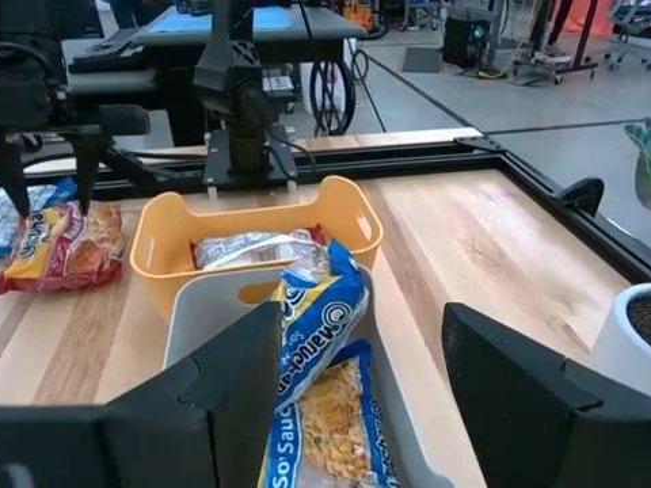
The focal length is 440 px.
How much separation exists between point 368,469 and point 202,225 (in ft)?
1.00

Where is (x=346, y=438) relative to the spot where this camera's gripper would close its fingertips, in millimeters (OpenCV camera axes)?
(4, 97, 150)

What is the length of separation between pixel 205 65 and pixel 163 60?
503 millimetres

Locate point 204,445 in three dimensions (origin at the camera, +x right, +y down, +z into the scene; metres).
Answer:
(-0.015, 0.025, 0.053)

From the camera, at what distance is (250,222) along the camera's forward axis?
1.568ft

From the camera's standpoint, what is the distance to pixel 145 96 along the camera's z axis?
3.259 feet

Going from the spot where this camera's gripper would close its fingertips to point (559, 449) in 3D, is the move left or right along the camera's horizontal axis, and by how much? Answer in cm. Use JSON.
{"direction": "right", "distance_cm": 2.4}

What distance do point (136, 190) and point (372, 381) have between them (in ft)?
1.53

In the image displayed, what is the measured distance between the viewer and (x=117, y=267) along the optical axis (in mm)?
457

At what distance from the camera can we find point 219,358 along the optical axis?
0.07 metres

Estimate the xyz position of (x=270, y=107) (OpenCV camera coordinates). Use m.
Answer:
(-0.071, -0.176, 0.564)

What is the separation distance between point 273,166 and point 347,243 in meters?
0.23

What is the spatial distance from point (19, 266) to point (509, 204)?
586mm

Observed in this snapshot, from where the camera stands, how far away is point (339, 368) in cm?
29.6

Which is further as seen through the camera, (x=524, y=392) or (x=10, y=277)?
(x=10, y=277)

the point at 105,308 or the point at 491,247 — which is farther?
the point at 491,247

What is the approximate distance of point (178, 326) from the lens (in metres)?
0.29

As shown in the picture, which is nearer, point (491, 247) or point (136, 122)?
point (136, 122)

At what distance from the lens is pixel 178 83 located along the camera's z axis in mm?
977

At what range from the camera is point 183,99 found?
1.00m

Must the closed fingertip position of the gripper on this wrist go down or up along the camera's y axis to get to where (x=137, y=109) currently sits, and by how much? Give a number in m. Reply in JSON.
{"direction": "up", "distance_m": 0.143}

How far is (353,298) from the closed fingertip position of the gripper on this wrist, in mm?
119

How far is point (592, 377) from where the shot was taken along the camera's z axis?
0.07 m

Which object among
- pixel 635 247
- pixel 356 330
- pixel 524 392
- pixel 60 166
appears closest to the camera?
pixel 524 392

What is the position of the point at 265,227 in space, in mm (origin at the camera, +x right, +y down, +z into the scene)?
(-67, -19, 484)

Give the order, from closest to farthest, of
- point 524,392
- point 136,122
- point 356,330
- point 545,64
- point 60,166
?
point 524,392 < point 356,330 < point 136,122 < point 60,166 < point 545,64

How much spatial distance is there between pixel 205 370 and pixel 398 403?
22.1 centimetres
